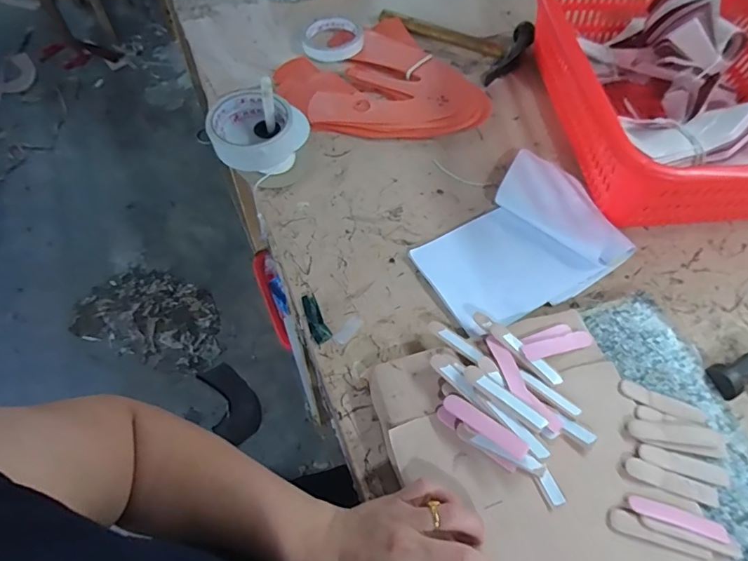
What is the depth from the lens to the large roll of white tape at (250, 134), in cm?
51.3
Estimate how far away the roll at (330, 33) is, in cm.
69.4
